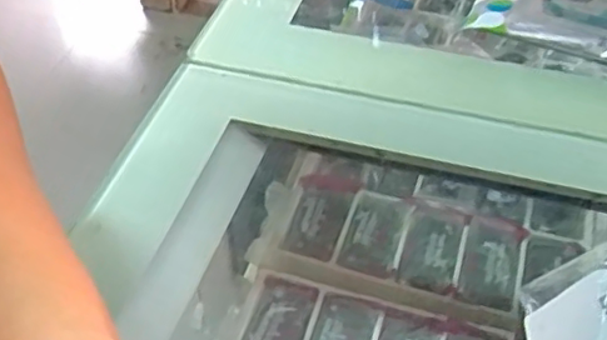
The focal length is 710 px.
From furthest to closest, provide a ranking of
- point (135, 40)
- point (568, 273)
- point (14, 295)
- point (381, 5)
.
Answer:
1. point (135, 40)
2. point (381, 5)
3. point (568, 273)
4. point (14, 295)

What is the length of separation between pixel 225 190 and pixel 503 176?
167 millimetres

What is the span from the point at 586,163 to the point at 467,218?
0.597ft

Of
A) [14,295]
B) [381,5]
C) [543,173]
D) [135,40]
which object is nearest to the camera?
[14,295]

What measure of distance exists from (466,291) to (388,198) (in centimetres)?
10.3

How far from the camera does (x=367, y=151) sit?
1.359 ft

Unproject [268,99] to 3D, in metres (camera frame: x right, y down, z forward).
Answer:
(-0.021, -0.043, 0.440)

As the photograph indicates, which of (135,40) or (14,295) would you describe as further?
(135,40)

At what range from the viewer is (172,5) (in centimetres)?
199.0

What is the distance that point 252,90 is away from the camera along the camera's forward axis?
44.9 centimetres

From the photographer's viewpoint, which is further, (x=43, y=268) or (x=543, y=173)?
(x=543, y=173)

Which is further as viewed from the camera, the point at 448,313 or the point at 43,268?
the point at 448,313

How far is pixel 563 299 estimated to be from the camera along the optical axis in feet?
0.95

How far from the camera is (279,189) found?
60.2cm

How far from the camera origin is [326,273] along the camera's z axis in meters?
0.53

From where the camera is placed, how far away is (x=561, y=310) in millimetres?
289

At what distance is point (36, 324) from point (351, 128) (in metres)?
0.27

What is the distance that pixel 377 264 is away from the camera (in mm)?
532

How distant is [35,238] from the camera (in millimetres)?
183

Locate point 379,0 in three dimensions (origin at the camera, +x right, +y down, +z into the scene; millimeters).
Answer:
(80, -176, 751)

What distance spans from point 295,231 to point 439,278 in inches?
4.65

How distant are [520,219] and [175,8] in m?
1.59

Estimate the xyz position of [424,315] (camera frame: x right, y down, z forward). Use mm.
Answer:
(87, 105, 504)
